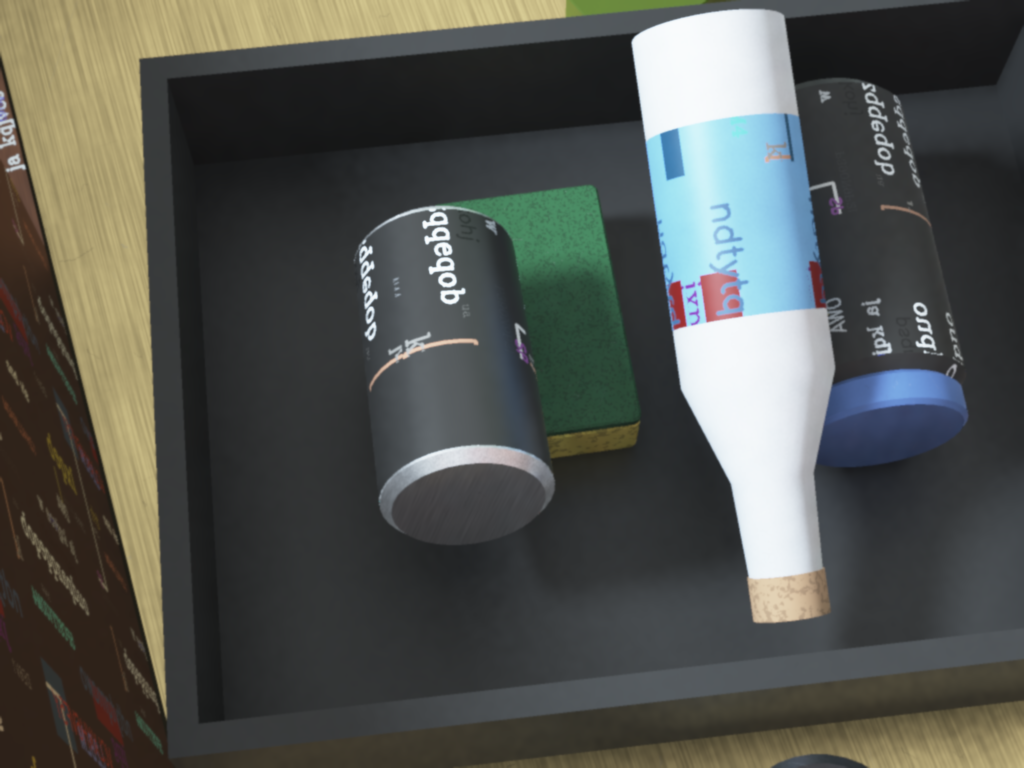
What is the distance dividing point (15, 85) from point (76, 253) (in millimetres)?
97

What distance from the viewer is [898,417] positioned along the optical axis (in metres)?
0.711

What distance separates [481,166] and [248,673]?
0.256 meters

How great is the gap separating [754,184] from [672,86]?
0.161 ft

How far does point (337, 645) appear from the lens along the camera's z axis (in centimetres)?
73.3

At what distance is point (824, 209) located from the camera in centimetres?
73.1

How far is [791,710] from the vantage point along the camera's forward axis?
69.3 cm

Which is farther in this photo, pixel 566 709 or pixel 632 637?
pixel 632 637

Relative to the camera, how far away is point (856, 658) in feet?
2.160

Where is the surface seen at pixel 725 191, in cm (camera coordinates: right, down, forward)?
(8.0, -7.2, 67.0)

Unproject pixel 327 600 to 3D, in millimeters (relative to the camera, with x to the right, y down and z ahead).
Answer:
(-76, 90, 741)

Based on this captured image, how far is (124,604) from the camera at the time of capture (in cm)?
155.6

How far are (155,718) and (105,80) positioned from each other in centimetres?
82.3

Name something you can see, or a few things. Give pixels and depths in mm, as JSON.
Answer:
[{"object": "bottle", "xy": [744, 281], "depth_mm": 668}, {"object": "jar", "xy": [878, 280], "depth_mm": 715}]

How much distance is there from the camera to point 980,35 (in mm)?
801

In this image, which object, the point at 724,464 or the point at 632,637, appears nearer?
the point at 724,464

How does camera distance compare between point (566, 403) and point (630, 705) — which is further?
point (566, 403)

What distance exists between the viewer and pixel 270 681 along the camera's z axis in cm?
72.7
